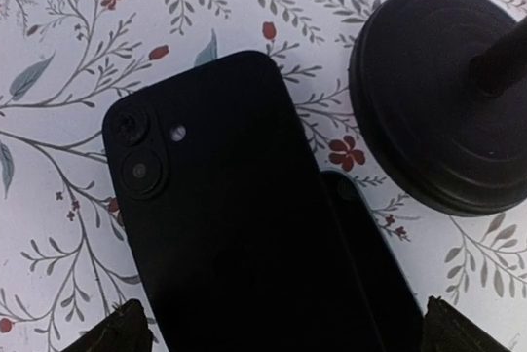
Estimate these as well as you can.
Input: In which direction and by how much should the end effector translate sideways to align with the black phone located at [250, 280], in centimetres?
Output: Left 1.2 cm
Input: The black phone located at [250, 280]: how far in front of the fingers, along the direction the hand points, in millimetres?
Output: 12 mm
